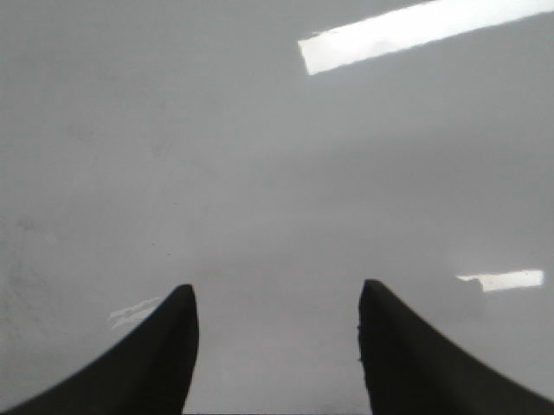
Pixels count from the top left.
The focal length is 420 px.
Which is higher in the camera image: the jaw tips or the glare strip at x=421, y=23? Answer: The glare strip at x=421, y=23.
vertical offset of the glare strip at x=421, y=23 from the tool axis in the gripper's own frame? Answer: 79 millimetres up.
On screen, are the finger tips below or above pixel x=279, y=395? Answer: Above.
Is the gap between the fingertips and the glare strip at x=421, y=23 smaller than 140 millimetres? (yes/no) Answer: No.
